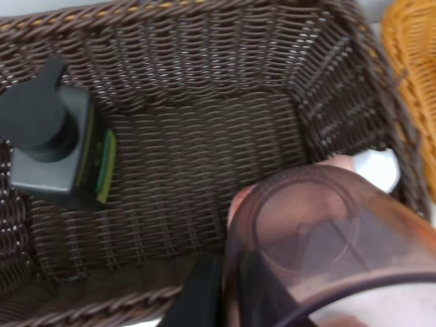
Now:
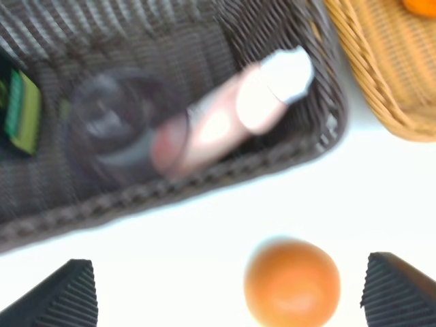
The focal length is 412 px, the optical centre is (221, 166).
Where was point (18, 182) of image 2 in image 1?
[86, 228]
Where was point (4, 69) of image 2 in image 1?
[102, 131]
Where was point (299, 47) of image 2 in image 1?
[384, 145]
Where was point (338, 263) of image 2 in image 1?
out of view
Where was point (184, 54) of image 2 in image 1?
[251, 117]
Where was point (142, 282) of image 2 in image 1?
out of view
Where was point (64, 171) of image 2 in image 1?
[132, 221]
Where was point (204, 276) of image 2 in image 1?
out of view
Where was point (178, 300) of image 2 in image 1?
out of view
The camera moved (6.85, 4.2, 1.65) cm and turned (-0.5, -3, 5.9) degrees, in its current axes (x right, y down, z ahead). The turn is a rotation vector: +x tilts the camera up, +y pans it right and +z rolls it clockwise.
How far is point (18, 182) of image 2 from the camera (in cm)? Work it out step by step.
Same point in image 1: (86, 228)
Lens distortion: small
Without the rotation = (86, 228) rotated by (0.5, 3, -5.9) degrees = (116, 236)
Parallax in x = 116 - 18 = 98 px
Pixels from centre = 116 - 221 = -105 px
Depth = (focal length * move right - pixels from centre * move ahead) / parallax = (412 * 6.85 - (-105) * 1.65) / 98 = (2822.2 - (-173.25)) / 98 = 2995.45 / 98 = 30.6 cm
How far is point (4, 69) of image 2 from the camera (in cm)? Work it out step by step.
Same point in image 1: (102, 131)
Lens distortion: small
Without the rotation = (102, 131) rotated by (0.5, 3, -5.9) degrees = (122, 139)
Parallax in x = 122 - 4 = 118 px
Pixels from centre = 122 - 221 = -99 px
Depth = (focal length * move right - pixels from centre * move ahead) / parallax = (412 * 6.85 - (-99) * 1.65) / 118 = (2822.2 - (-163.35)) / 118 = 2985.55 / 118 = 25.3 cm
